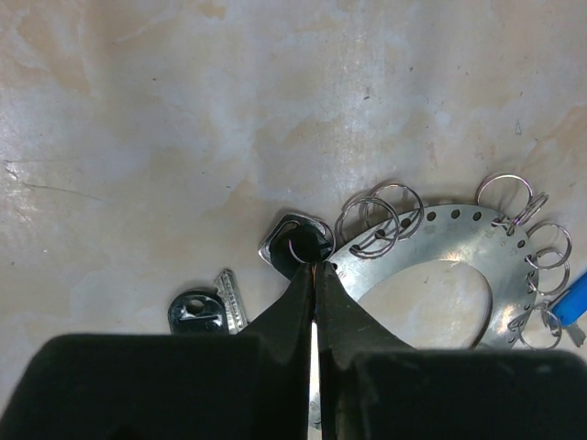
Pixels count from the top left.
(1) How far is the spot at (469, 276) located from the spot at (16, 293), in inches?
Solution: 7.2 inches
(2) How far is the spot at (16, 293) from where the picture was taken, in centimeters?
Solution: 13.9 centimeters
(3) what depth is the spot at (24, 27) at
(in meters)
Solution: 0.108 meters
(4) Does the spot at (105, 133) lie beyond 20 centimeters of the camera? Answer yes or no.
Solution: no
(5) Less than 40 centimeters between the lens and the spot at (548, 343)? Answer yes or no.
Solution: yes
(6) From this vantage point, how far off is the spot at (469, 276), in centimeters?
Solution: 18.4 centimeters
